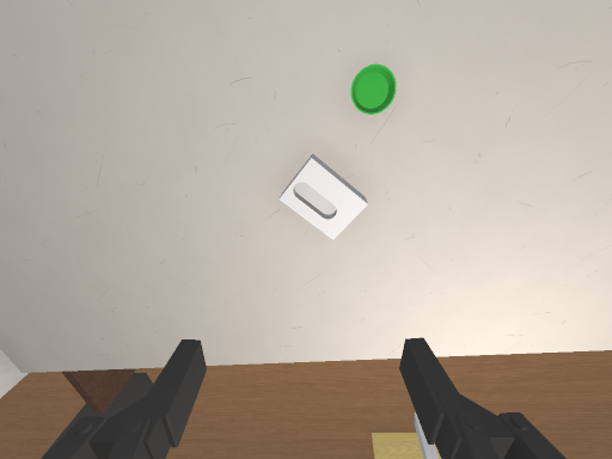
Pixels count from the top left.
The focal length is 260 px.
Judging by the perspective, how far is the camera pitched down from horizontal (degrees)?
64
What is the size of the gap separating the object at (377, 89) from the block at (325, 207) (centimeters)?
7.4
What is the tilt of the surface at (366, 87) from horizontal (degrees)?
0
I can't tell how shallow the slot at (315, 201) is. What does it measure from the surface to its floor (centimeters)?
1.6
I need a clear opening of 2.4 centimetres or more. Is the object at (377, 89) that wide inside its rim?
Yes.
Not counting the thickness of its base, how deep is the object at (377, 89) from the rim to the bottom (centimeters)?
1.1
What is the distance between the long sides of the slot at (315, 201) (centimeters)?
2.3
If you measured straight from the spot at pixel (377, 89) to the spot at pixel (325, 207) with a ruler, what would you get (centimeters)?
15.4
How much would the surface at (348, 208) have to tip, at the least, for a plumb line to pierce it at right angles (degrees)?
0
